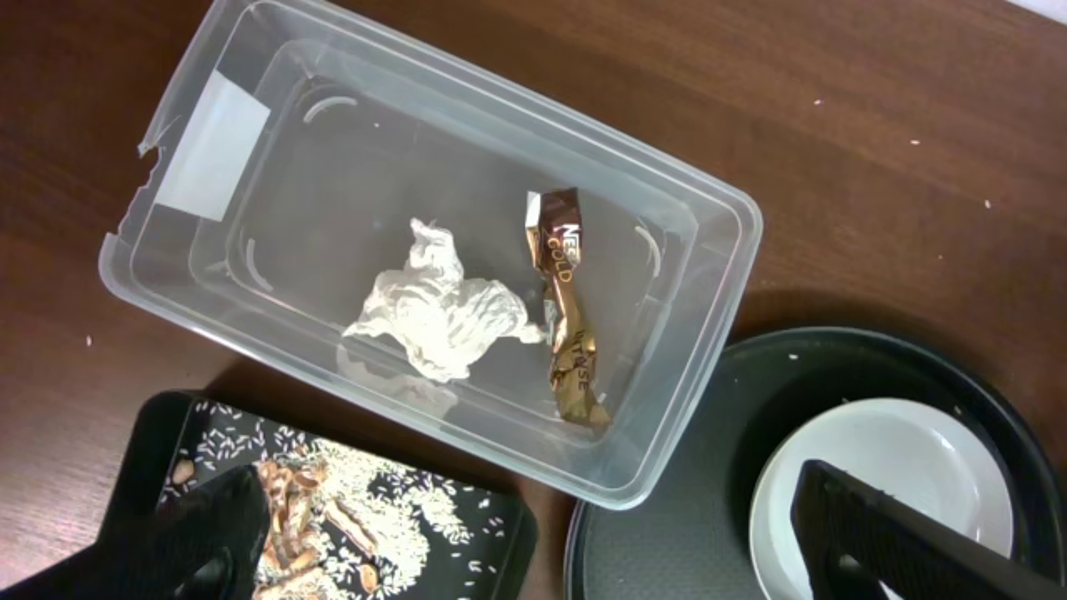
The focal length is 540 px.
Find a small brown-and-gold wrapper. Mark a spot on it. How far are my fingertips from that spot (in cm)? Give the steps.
Where the fingertips would meet: at (529, 493), depth ≈ 9.5 cm
Small brown-and-gold wrapper: at (554, 215), depth ≈ 34.6 cm
Ahead = object depth - fingertip depth = 34.6 - 9.5 = 25.1 cm
Right of the fingertips ≈ 1.3 cm
Down from the fingertips ≈ -8.8 cm
Total distance = √(ahead² + right² + down²) = √(25.1² + 1.3² + (-8.8)²) = 26.6 cm
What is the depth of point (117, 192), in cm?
38.1
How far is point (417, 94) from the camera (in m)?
0.373
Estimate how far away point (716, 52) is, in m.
0.395
